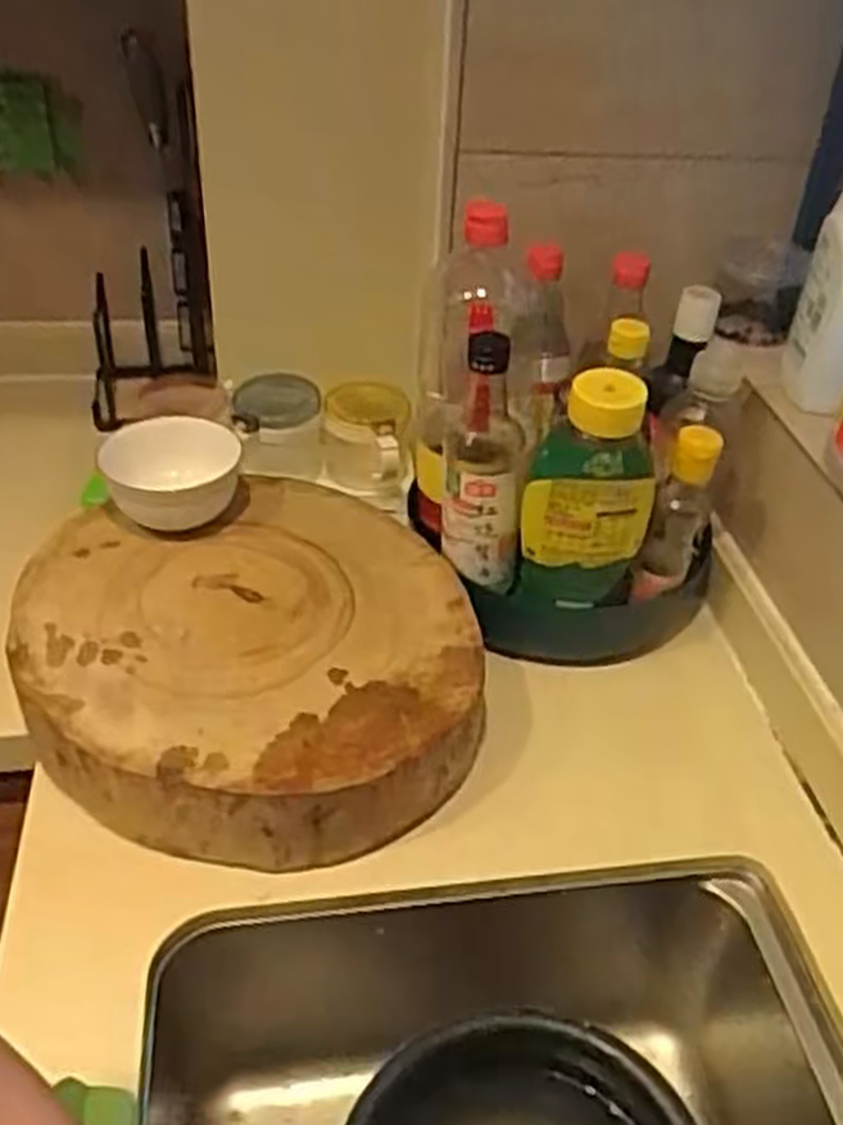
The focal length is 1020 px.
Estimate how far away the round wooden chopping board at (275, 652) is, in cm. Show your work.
Endpoints: (9, 673), (485, 673)
Real size ≈ 35.6 cm
Size in the image = 485 − 9 = 476 px
Distance from the camera = focal length × real size / size in the image = 1020 × 35.6 / 476 = 76.3 cm
